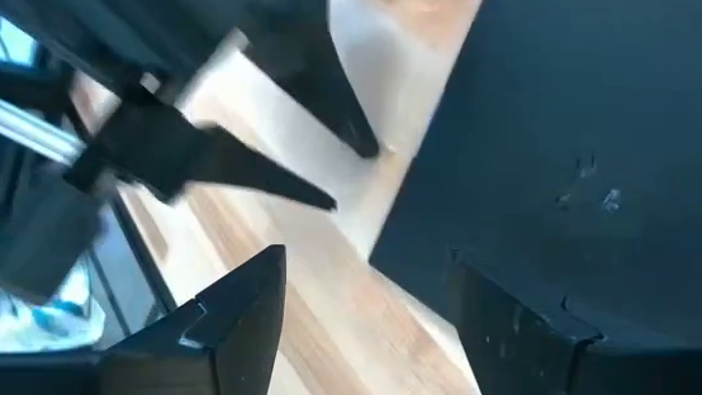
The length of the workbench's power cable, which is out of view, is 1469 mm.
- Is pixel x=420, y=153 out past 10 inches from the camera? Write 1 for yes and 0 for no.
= 0
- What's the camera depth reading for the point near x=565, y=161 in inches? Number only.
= 5.5
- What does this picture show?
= It shows black gripper jaws and a second dark, pointed gripper-like device over a light wooden surface partly covered by a dark, flat panel.
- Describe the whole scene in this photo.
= A wrist or gripper camera looks down at a light wooden surface with a striped grain, with a large dark, flat panel or mat covering the right side. Two black jaws reach in from the bottom edge, and another dark gripper-like device with pointed tips is blurred at the upper left. Some small shiny marks or bits show on the dark panel, and a pale, crumpled item sits at the lower left.
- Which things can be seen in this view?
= Black gripper jaws, a dark pointed device, a wooden surface, a dark flat panel, a pale crumpled item
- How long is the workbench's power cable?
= 1469 mm
